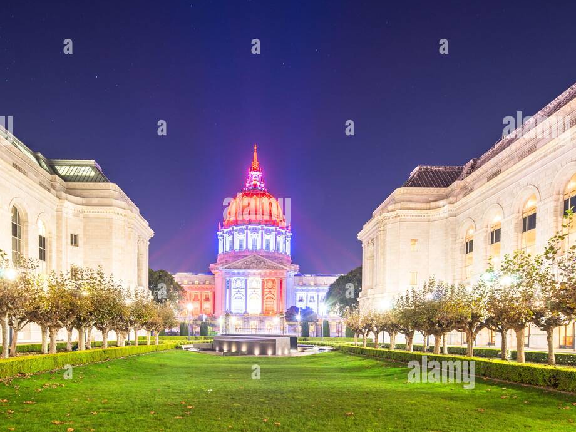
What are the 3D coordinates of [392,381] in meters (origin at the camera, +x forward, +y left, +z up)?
(22.13, -5.21, -8.36)

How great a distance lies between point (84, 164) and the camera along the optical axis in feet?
209

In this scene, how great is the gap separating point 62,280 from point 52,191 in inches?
1084

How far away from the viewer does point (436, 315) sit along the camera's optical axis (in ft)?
96.5

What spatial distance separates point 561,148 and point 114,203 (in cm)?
5102

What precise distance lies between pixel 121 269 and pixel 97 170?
15879 millimetres

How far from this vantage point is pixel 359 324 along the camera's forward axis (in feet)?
157

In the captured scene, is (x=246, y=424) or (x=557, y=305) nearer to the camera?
(x=246, y=424)

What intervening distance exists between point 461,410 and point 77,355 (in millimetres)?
20510

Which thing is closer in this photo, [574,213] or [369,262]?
[574,213]

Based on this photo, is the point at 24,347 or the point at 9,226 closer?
the point at 24,347

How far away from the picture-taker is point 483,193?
5244 centimetres

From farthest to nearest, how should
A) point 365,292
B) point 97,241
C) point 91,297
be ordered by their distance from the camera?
point 365,292, point 97,241, point 91,297

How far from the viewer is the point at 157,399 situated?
50.8 feet

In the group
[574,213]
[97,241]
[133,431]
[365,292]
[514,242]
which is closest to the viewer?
[133,431]

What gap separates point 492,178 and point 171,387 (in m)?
43.2

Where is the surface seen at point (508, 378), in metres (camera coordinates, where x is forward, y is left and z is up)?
(20.17, -9.85, -7.34)

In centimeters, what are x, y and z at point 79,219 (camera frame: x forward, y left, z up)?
(5774, 2835, -49)

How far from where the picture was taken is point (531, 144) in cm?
4346

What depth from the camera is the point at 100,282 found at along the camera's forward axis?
33.3m

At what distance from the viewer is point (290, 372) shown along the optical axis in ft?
88.7

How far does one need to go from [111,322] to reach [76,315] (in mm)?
5184

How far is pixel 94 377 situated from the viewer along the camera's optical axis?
21.9 m
